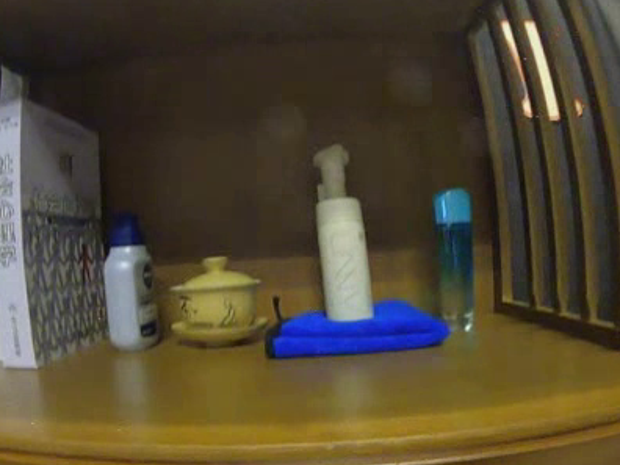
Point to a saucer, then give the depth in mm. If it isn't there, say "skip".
(219, 335), 422 mm

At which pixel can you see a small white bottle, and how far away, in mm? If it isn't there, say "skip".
(130, 284), 423 mm

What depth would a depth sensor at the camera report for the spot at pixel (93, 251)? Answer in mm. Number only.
489

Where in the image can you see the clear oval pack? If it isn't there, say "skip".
skip

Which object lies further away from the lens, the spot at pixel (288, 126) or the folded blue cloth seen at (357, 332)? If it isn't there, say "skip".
spot at pixel (288, 126)

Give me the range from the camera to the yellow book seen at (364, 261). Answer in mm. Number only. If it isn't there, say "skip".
skip

